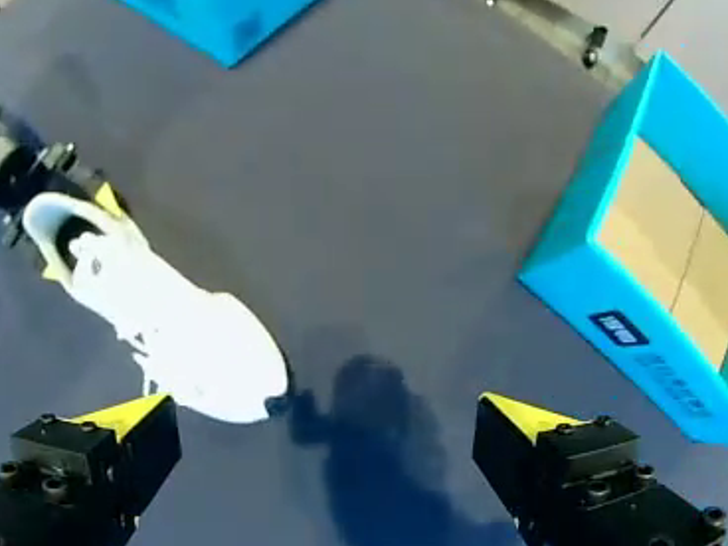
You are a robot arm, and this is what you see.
Is the point at (x=592, y=327) in front of the point at (x=147, y=22), as seen from the camera?
1: Yes
2: No
1
Give the depth of the point at (x=483, y=34) relative to the camera.
1: 239 millimetres
2: 487 millimetres
2
Depth estimate for the point at (x=250, y=303), please.
1: 197 millimetres
2: 397 millimetres
2
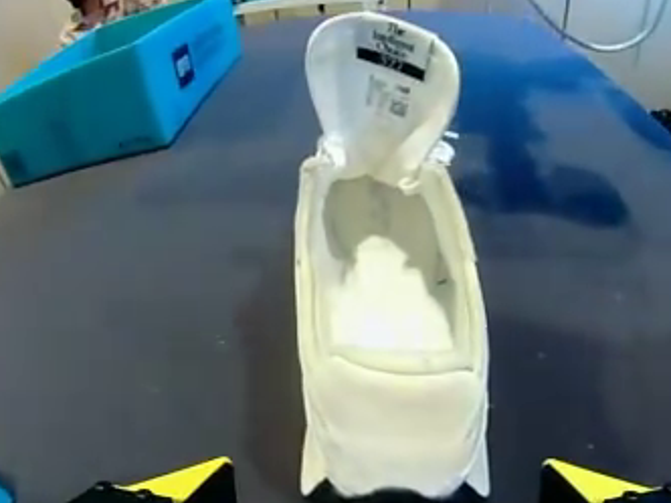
Is the point at (x=556, y=364) in front of the point at (x=144, y=45), as seen from the camera?
1: Yes
2: No
1
Give the depth of the point at (x=144, y=281) relative to the camera.
1: 70 millimetres
2: 117 millimetres
3: 320 millimetres
4: 193 millimetres
3
Depth estimate for the point at (x=251, y=77), please.
1: 1221 millimetres
2: 2347 millimetres
3: 635 millimetres
4: 330 millimetres
3
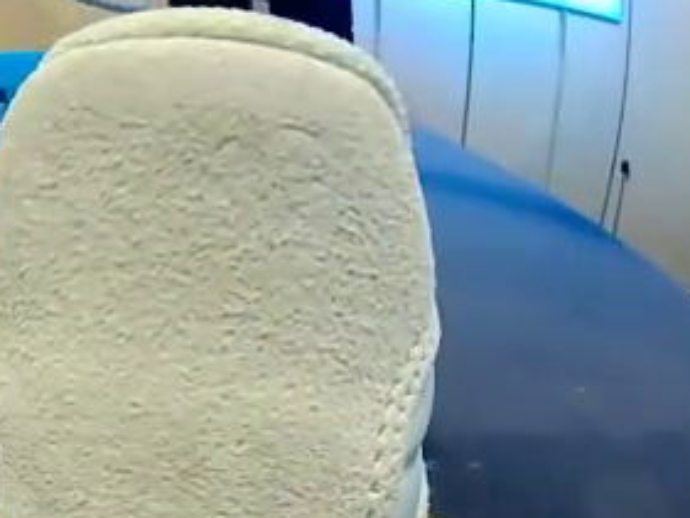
Is the point at (x=426, y=111) in front of the point at (x=426, y=317), as seen from the camera?
1: No
2: Yes
1
Give the depth of the point at (x=236, y=123) relative to the camera.
1: 123 millimetres
2: 65 millimetres
2
Depth estimate for the point at (x=394, y=261), please.
1: 71 millimetres
2: 124 millimetres
3: 217 millimetres
4: 379 millimetres
1
